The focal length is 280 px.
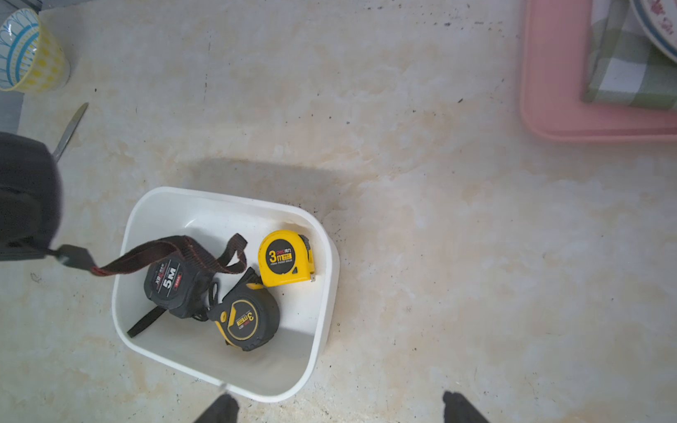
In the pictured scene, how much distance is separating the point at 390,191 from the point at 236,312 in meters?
0.199

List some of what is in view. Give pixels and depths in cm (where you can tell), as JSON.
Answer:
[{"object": "strap", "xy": [156, 252]}, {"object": "box", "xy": [224, 200], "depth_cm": 28.1}]

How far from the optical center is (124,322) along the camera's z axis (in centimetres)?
29.2

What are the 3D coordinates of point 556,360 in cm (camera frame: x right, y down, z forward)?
(18.6, 11.8, 22.3)

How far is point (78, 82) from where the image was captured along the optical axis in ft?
1.599

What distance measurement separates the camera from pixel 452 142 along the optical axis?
11.15 inches

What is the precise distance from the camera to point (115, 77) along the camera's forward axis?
46.1 cm

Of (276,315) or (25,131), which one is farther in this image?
(25,131)

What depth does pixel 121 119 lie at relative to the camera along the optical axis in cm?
44.3

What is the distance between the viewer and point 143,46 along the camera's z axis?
450 mm

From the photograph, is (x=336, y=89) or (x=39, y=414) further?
(x=39, y=414)

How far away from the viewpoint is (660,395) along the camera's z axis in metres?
0.199

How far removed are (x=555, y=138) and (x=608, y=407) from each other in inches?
8.21

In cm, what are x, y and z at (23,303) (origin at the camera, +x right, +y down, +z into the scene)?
(-50.4, 13.8, 43.9)

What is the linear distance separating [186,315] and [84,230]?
0.902 feet

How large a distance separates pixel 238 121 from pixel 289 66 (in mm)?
91

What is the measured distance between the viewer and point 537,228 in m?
0.246
